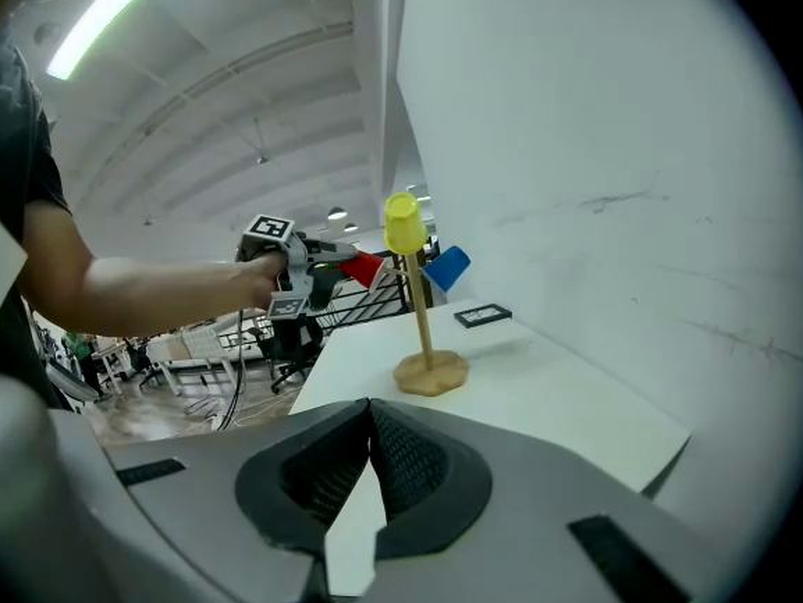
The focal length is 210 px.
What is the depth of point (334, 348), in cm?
67.6
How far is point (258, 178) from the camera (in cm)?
390.0
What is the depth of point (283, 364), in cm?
226.2
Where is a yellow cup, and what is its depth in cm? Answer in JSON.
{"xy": [405, 230], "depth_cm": 29.3}
